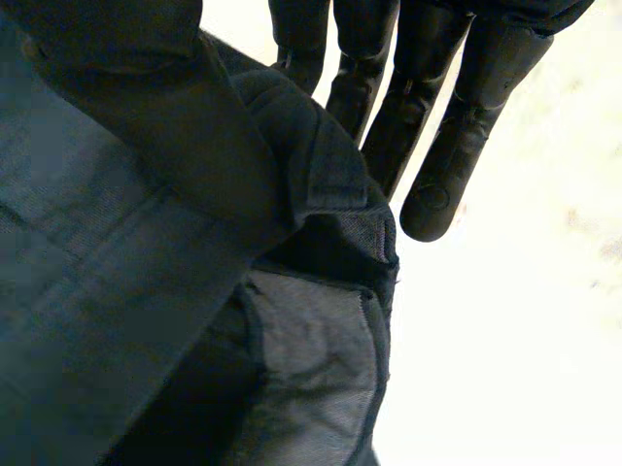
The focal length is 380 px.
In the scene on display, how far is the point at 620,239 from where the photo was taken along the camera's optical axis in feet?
1.649

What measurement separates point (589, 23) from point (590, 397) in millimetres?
497

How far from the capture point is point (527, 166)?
544 mm

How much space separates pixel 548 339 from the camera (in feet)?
1.890

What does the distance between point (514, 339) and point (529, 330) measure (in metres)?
0.045

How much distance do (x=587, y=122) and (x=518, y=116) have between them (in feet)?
0.269

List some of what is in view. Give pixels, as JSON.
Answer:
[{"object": "folded band", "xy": [322, 166]}]

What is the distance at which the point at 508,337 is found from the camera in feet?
1.801

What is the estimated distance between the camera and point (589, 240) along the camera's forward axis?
52.2 centimetres

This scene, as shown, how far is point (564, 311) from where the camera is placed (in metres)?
0.560

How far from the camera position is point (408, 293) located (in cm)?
53.2

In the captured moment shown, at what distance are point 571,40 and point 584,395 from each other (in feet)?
1.567

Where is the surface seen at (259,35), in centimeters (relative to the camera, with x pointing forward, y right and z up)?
(74.9, -9.4, 38.3)

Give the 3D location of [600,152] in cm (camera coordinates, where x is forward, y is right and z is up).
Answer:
(49.5, 38.2, 10.1)

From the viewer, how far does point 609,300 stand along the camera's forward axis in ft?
1.723
